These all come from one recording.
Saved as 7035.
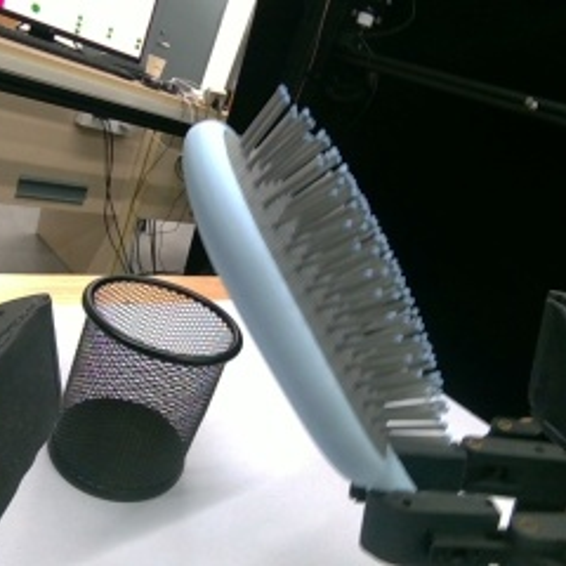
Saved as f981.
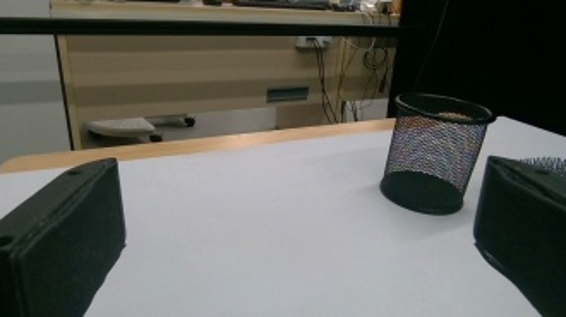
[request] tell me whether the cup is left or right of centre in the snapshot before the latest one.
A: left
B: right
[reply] A: left
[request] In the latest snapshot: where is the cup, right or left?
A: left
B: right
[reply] B: right
